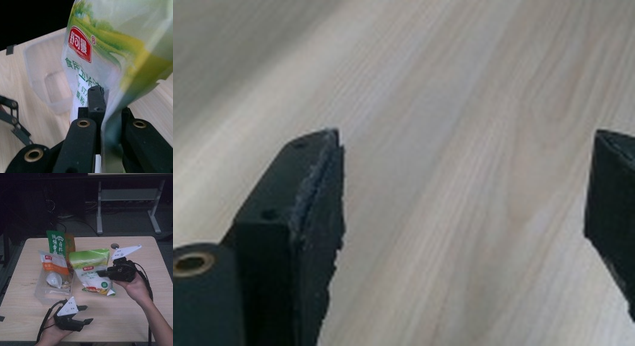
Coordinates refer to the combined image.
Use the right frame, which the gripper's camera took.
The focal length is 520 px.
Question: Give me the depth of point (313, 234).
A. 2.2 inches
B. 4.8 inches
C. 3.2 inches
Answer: C

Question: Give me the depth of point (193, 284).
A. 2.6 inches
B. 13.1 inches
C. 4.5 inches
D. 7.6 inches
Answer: A

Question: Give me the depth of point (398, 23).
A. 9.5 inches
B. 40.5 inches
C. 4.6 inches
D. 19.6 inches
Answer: A

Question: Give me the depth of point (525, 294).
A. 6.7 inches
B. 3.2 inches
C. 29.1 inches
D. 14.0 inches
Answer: A

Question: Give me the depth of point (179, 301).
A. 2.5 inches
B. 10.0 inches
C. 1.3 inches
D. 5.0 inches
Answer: A

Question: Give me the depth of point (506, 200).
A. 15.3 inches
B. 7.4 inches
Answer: B

